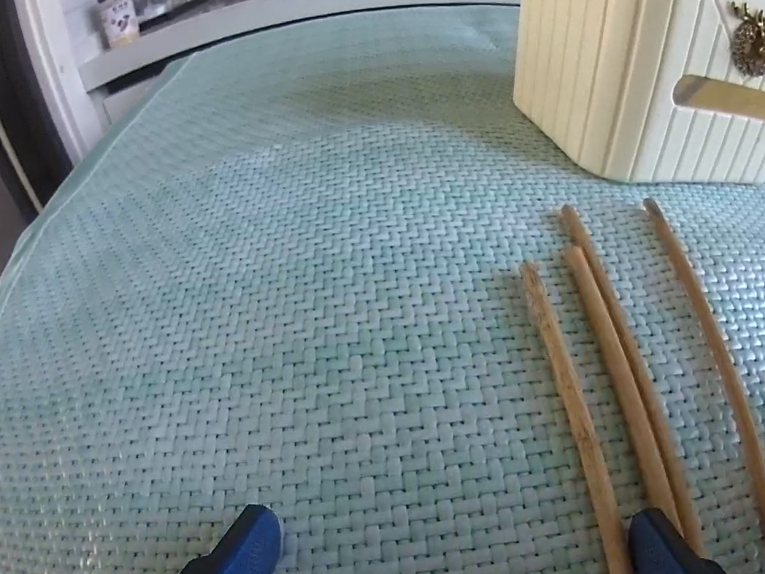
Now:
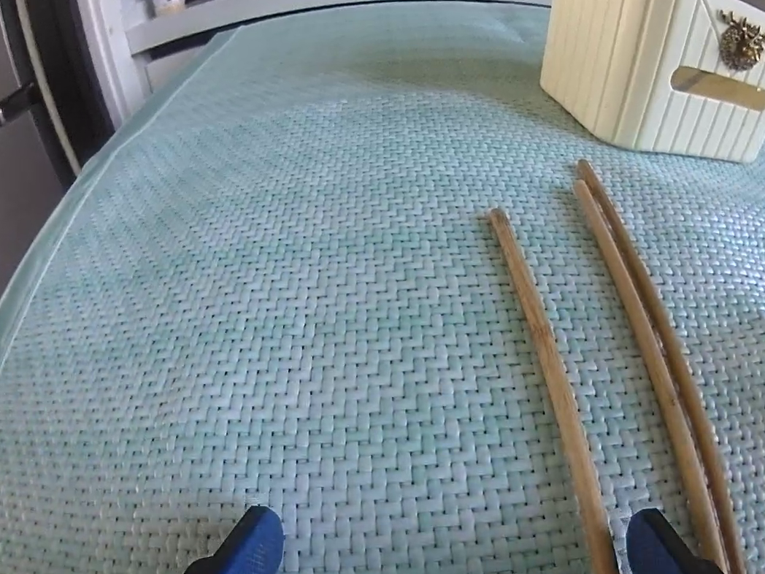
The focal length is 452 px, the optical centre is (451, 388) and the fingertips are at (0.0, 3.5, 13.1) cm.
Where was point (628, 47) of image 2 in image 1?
[617, 54]
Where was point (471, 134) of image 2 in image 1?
[426, 180]
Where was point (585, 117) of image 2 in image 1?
[567, 144]
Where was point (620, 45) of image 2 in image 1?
[607, 52]
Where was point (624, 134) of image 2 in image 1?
[617, 164]
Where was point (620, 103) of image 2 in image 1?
[609, 126]
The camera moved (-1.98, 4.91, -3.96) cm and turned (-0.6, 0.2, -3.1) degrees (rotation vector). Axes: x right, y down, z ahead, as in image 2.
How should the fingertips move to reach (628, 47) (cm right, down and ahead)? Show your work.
In image 1: (617, 54)
Lens distortion: too large to triangulate
Depth by eye ≈ 19.0 cm
Right of the camera ≈ 10.2 cm
Down from the camera ≈ -19.6 cm
Offset = (right, down, depth) − fingertips = (10.2, -19.6, 19.0) − (0.0, 3.5, 13.1) = (10.2, -23.1, 5.9) cm
Between the fingers? no
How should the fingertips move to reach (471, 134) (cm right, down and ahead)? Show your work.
In image 1: (426, 180)
Lens distortion: too large to triangulate
Depth by eye ≈ 24.1 cm
Right of the camera ≈ 1.2 cm
Down from the camera ≈ -15.2 cm
Offset = (right, down, depth) − fingertips = (1.2, -15.2, 24.1) − (0.0, 3.5, 13.1) = (1.2, -18.7, 11.0) cm
Between the fingers? no
